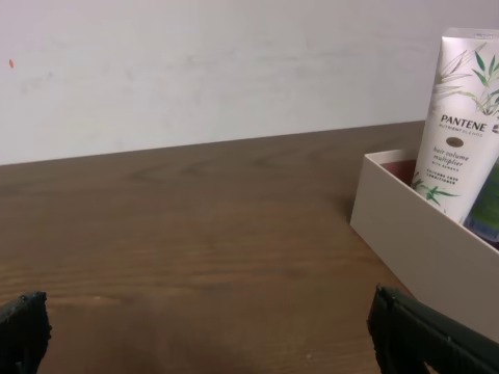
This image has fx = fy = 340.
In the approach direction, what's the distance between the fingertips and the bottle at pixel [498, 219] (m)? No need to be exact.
0.21
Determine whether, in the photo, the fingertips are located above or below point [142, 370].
above
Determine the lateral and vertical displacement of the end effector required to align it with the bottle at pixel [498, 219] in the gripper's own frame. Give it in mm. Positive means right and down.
286, 98
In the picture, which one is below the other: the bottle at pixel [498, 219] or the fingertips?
the fingertips
